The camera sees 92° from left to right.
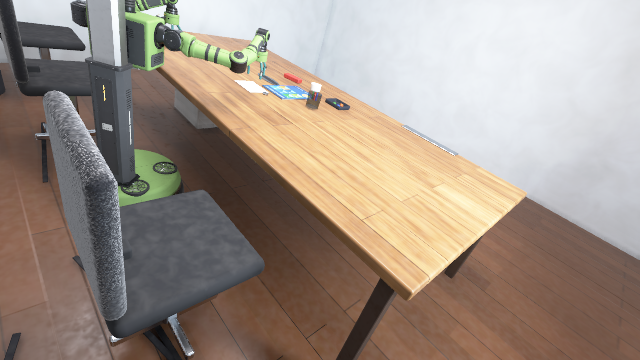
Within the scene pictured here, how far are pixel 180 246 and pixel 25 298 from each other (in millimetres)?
818

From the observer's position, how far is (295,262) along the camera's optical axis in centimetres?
187.0

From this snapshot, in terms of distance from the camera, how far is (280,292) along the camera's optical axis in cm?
166.3

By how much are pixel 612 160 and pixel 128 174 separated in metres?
4.247

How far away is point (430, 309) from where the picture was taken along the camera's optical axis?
1.846m

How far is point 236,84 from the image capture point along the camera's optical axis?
79.67 inches

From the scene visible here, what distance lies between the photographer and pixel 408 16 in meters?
4.332

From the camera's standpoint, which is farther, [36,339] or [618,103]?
[618,103]

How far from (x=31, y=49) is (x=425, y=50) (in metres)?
4.503

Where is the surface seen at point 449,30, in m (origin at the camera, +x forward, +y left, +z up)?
(3.988, -1.666, 1.923)

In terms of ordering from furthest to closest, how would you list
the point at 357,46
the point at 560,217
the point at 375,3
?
the point at 357,46 → the point at 375,3 → the point at 560,217

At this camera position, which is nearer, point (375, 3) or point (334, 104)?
point (334, 104)

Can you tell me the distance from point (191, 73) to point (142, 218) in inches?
45.98

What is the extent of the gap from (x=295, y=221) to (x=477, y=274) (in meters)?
1.370

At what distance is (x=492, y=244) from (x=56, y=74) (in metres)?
3.414

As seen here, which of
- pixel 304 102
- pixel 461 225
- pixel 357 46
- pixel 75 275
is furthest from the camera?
pixel 357 46

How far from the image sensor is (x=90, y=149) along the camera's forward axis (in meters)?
0.667

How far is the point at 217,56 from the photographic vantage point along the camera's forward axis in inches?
59.52

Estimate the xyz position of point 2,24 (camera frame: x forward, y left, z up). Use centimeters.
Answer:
(156.6, 160.5, 78.6)

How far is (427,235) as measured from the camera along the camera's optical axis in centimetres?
116.3

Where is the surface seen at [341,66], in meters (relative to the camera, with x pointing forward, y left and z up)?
(5.327, -0.369, 1.951)

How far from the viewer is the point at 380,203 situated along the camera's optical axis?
1264 mm

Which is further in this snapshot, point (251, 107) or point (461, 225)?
point (251, 107)
